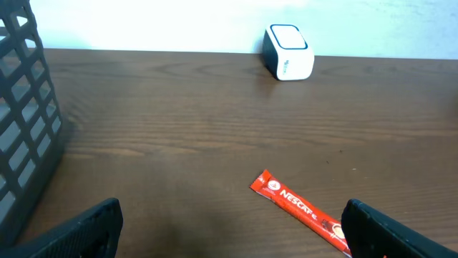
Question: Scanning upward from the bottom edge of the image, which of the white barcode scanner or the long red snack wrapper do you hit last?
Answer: the white barcode scanner

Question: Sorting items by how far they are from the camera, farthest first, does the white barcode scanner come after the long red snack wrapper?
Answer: no

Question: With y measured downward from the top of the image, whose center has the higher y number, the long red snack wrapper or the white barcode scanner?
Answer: the long red snack wrapper

